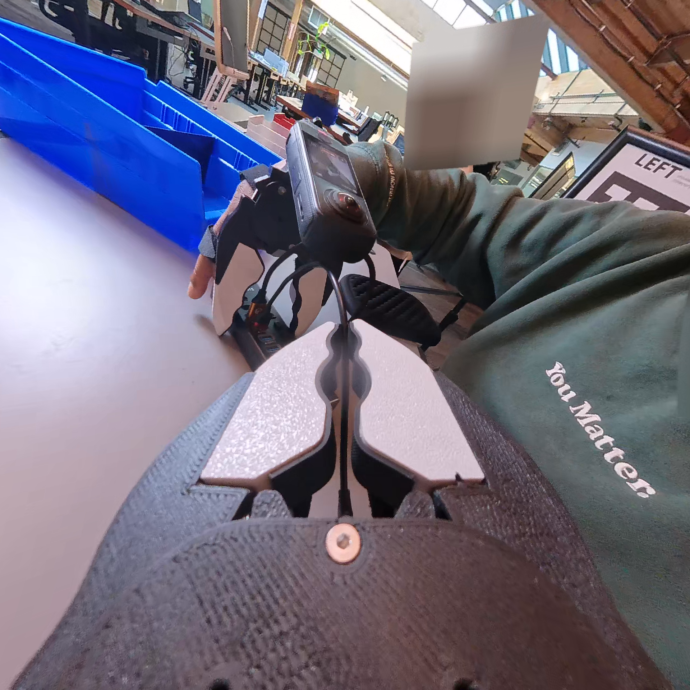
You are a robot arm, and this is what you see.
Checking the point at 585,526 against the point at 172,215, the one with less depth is the point at 585,526.
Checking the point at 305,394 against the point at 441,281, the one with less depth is the point at 305,394.
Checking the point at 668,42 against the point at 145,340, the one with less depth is the point at 145,340.
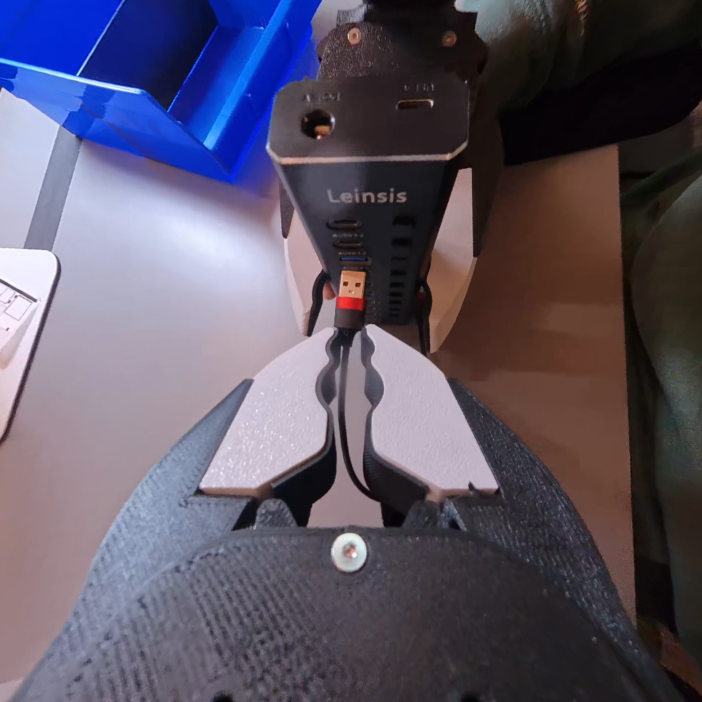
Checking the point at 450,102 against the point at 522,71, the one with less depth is the point at 450,102.
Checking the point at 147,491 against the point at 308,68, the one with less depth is the point at 147,491.
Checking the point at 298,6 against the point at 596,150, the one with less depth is the point at 596,150.
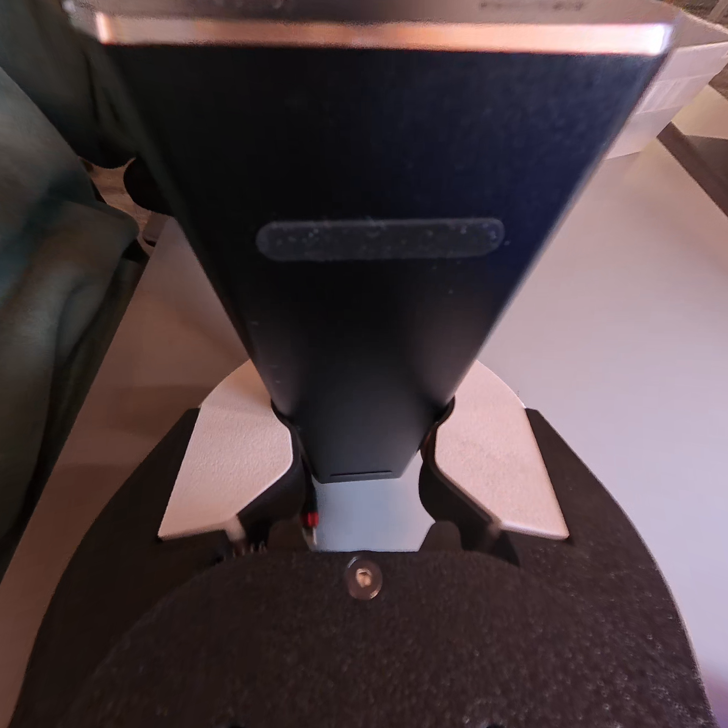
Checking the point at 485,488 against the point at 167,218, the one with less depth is the point at 485,488.
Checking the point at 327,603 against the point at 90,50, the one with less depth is the point at 90,50.
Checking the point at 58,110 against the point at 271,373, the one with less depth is the point at 271,373.
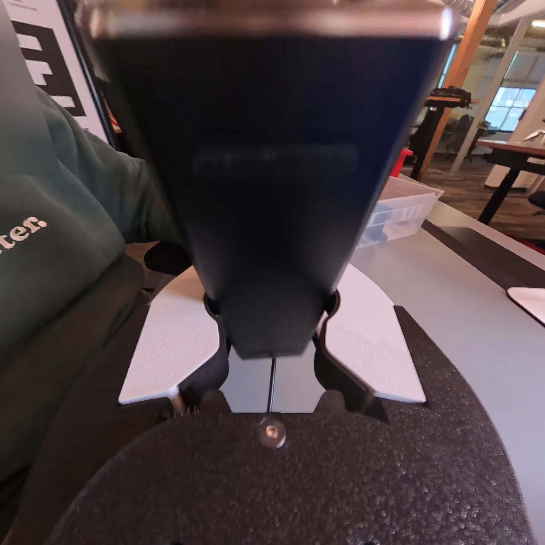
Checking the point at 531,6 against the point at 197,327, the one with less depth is the point at 197,327.
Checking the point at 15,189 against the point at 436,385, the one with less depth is the point at 436,385.
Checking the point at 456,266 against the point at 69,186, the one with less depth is the point at 69,186.
